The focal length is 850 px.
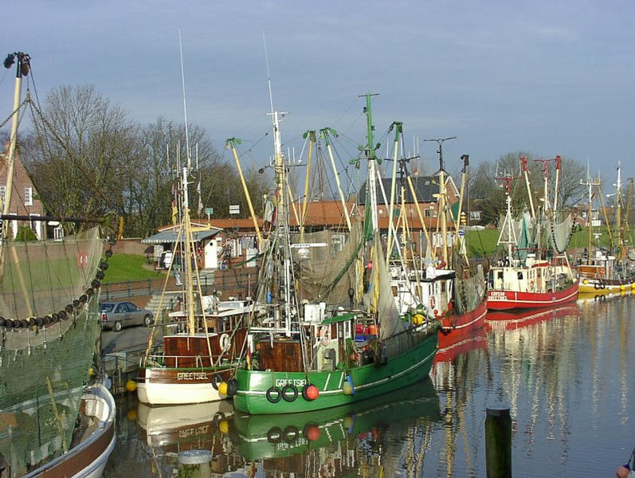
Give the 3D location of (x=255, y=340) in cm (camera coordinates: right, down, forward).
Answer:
(-211, 345, 2883)

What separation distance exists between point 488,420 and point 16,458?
29.5 feet

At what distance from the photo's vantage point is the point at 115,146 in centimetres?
6725

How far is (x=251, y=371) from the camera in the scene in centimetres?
2716

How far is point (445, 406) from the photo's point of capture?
3102 cm

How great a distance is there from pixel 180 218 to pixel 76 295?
50.3 feet

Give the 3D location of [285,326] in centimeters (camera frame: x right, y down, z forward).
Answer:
(-109, 299, 2909)

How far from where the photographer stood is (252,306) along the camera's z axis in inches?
1235

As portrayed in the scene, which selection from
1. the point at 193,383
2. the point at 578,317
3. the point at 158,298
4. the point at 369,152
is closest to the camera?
the point at 193,383

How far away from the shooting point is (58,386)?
1819 cm

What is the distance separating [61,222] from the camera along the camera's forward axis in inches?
690

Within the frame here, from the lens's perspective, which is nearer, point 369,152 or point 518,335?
point 369,152

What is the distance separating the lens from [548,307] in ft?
205

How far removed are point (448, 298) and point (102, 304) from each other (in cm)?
1844

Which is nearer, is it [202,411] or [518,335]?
[202,411]

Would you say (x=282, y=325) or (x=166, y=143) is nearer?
(x=282, y=325)

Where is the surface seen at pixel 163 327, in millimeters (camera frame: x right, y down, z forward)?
(-6305, 3610, 34844)

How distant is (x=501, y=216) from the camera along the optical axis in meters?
67.4

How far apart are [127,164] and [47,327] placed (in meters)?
56.1

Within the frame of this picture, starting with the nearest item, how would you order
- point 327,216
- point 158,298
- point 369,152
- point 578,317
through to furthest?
point 369,152 → point 158,298 → point 578,317 → point 327,216

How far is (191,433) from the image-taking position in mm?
26516

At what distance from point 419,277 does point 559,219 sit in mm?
30504

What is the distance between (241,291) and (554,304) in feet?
85.5
